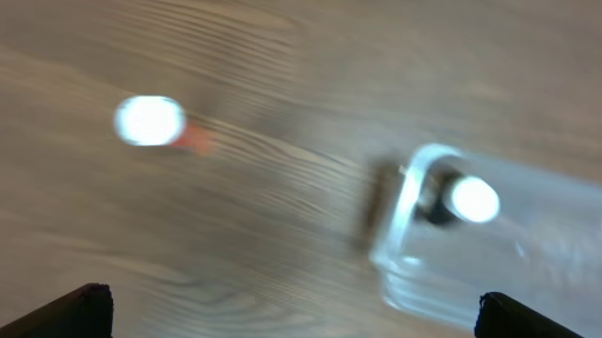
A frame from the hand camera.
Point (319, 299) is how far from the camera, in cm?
Estimated at 39.0 cm.
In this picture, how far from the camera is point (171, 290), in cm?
Point (171, 290) sits about 38.7 cm away.
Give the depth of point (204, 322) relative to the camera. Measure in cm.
Approximately 38.7 cm.
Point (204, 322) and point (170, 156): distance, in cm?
The distance is about 17.3 cm.
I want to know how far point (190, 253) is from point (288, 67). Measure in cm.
It comes to 21.6 cm.
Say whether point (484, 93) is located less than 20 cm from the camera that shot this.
No
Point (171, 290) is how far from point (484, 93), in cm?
The distance is about 38.2 cm.
